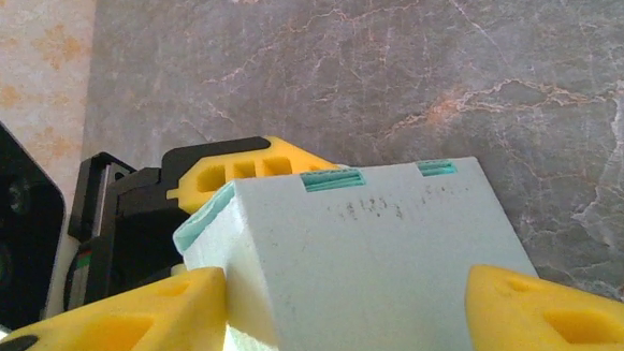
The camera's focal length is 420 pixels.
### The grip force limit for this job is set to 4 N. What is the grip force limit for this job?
The grip force limit is 4 N.

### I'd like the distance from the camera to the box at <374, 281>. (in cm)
9.4

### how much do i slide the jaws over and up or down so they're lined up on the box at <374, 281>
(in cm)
right 0.6; up 0.0

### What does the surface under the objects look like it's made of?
Grey marble or a marble-look material.

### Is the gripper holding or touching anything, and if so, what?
The yellow fingers are on either side of a pale box, but it isn't clear whether they're gripping it.

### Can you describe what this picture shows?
A close view from a gripper shows its yellow fingers around a pale box with teal tabs, on a grey marbled surface with a black and yellow device behind it.

